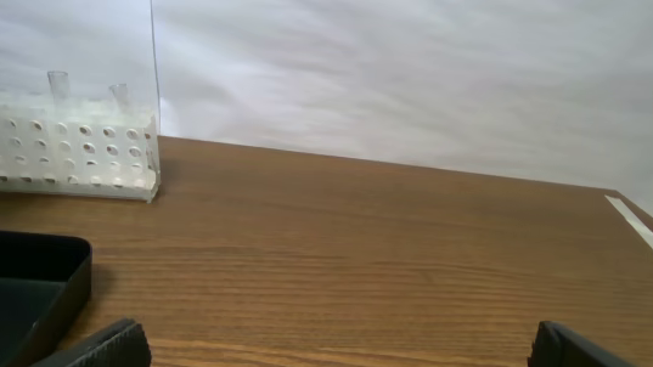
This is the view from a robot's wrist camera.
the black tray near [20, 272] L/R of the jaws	left
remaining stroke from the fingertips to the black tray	18.5 centimeters
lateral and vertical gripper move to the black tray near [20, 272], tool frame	26.3 centimeters left, 11.4 centimeters down
